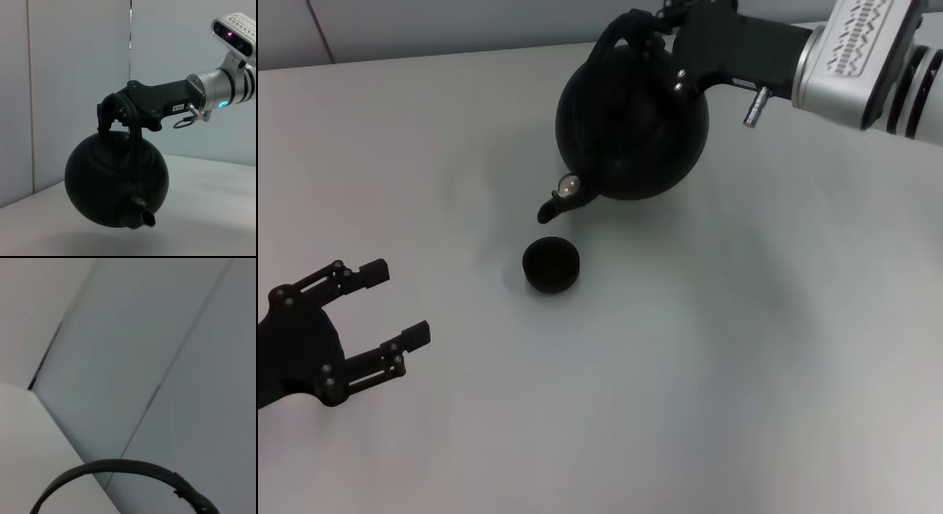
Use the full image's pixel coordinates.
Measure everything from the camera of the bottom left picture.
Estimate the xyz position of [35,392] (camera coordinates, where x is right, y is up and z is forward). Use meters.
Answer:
(-0.239, -0.016, 0.832)

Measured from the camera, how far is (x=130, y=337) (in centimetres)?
61.3

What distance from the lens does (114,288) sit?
2.260 ft

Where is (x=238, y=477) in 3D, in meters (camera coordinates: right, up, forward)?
(0.135, -0.112, 0.397)

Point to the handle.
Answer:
[115, 466]

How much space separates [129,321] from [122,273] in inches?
4.89

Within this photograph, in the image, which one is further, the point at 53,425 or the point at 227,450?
the point at 53,425

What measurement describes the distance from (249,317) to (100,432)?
32.9cm

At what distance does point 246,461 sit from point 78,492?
0.257 metres

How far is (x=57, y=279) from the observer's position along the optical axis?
2.449 ft

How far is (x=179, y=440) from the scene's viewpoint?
47.4cm

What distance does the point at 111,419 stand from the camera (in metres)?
0.594

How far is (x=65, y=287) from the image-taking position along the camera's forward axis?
0.764 meters

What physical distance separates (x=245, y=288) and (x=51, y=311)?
0.470m

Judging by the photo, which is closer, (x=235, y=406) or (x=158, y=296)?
(x=235, y=406)

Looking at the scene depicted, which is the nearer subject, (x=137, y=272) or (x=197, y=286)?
(x=197, y=286)

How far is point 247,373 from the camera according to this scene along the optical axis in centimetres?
42.1

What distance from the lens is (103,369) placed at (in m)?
0.649
